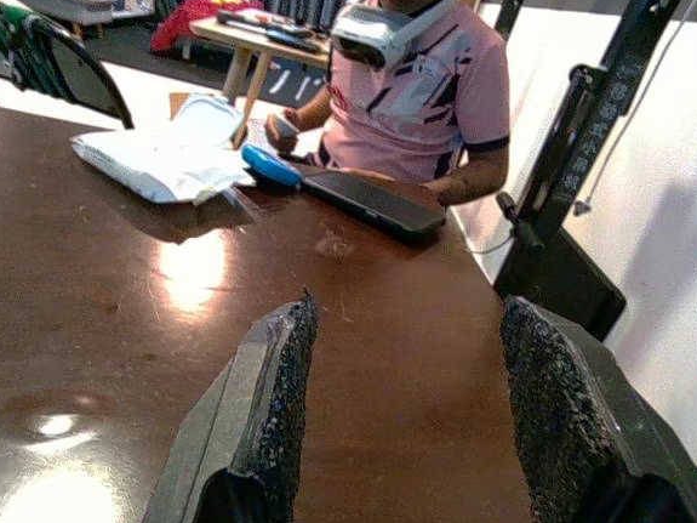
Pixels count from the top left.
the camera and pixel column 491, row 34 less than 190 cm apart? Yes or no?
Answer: Yes
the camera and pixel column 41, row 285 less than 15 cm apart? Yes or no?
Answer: No
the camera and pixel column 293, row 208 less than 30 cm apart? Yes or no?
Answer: No
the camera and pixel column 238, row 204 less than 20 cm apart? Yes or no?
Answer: No
